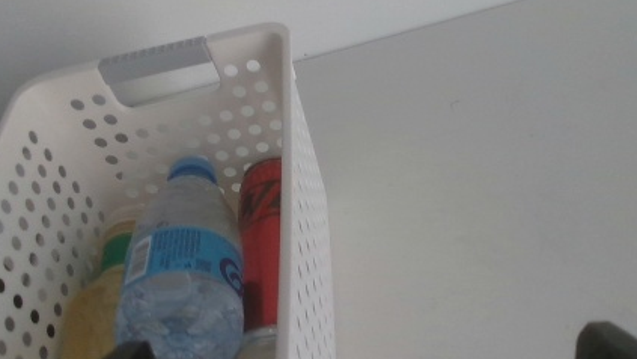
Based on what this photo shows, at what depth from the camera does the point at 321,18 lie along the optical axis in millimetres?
630

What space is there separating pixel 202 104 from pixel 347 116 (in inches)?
6.11

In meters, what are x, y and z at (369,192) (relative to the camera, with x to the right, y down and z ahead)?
(0.038, 0.010, 0.507)

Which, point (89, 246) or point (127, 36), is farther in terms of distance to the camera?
point (127, 36)

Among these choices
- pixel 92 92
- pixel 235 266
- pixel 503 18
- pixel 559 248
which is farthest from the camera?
pixel 503 18

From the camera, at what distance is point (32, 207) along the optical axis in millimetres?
431

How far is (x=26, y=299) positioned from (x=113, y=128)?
133 mm

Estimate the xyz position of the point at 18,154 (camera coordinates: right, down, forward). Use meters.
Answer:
(-0.183, -0.015, 0.433)

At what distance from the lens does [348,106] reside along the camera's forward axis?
590mm

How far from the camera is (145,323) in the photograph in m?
0.338

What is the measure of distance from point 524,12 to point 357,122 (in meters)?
0.190

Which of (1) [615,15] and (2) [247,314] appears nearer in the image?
(2) [247,314]

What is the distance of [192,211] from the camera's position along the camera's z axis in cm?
39.1

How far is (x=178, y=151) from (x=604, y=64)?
33.6cm

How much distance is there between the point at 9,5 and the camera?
1.983 ft

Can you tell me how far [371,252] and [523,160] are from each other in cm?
13.1

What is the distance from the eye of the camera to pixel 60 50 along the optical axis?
0.639 meters

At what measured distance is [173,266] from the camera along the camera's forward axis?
34.8cm

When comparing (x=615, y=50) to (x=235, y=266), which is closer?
(x=235, y=266)

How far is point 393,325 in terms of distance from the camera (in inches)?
16.27

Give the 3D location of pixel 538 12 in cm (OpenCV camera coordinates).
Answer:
(19.7, -14.9, 60.8)

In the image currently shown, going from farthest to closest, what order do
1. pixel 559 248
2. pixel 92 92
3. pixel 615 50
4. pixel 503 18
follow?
pixel 503 18 > pixel 615 50 > pixel 92 92 > pixel 559 248

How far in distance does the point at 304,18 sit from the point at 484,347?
360 mm
